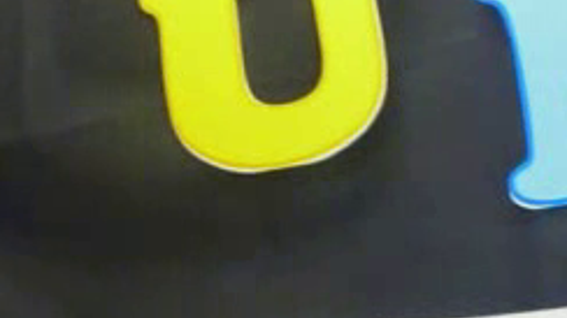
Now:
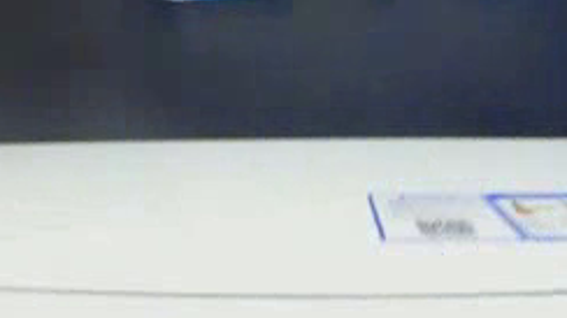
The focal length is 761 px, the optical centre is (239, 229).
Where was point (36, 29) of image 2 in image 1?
[439, 231]
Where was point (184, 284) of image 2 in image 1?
out of view
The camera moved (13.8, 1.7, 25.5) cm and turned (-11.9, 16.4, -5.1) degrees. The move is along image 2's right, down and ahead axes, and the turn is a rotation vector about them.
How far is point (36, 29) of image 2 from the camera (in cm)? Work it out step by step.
Same point in image 1: (439, 231)
Lens distortion: too large to triangulate
Depth by eye ~ 52.8 cm
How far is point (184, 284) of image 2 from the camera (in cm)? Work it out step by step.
Same point in image 1: out of view, so can't triangulate
Depth by eye ~ 16.2 cm
